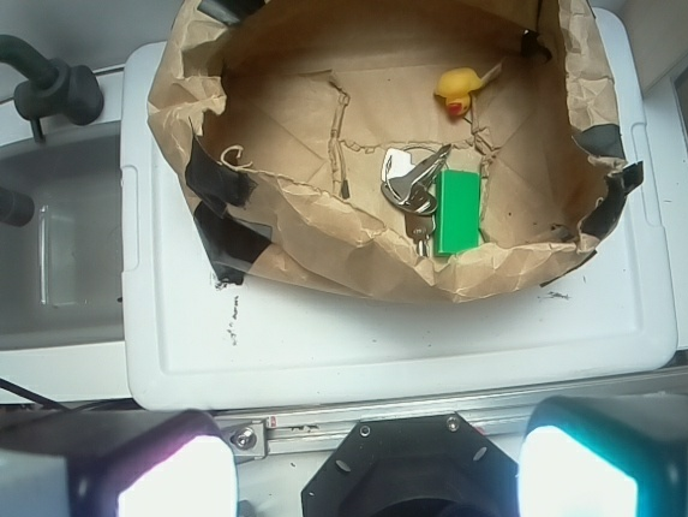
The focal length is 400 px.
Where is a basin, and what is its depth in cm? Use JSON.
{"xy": [79, 247], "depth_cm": 31.7}
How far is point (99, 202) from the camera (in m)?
0.319
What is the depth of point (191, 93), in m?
0.208
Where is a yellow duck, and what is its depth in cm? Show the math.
Pixel: (455, 88)
Opposite edges: (449, 71), (476, 91)
Apparent size = √((476 - 449)² + (91 - 71)²) = 34 px
Actual size ≈ 2.4 cm
Distance from the camera = focal length × actual size / apparent size = 400 × 2.4 / 34 = 28.2 cm
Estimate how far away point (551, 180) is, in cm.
29.1
